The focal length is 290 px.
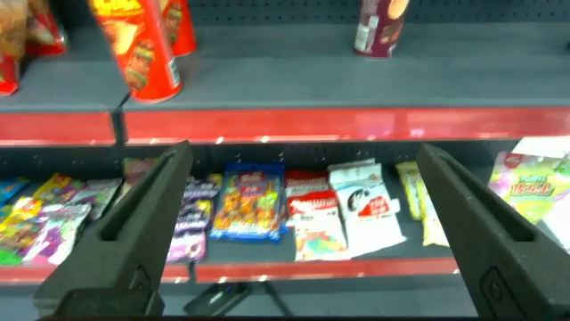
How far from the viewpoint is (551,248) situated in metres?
0.077

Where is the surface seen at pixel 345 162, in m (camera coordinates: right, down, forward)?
(0.171, -0.006, 0.841)

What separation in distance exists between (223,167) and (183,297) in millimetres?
480

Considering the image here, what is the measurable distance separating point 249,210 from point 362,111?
1.392ft

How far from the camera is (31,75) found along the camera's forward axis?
43.2cm

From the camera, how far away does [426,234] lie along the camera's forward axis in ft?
2.273

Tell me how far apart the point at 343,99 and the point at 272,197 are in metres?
0.412

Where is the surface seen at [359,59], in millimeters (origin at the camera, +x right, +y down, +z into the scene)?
(117, -167, 462)

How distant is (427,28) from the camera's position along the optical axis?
0.557 metres

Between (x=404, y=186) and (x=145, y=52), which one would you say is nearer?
(x=145, y=52)

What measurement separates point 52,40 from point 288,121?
433 mm

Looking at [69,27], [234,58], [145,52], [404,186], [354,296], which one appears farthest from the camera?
[354,296]

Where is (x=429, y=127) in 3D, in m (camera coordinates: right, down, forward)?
(0.185, -0.049, 0.376)

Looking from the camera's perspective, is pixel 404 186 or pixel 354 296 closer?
pixel 404 186

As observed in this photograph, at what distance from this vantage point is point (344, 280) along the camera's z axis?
3.371 feet

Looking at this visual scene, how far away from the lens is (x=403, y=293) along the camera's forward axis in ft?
3.290

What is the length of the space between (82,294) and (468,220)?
4.27 inches

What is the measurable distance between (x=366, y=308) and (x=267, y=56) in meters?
0.876

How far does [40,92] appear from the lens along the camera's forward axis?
39.4 centimetres

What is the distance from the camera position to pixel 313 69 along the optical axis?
0.437 metres

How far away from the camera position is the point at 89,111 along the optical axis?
35.9 centimetres

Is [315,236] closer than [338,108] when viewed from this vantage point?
No

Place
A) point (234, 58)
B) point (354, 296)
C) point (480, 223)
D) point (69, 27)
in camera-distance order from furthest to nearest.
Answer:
1. point (354, 296)
2. point (69, 27)
3. point (234, 58)
4. point (480, 223)
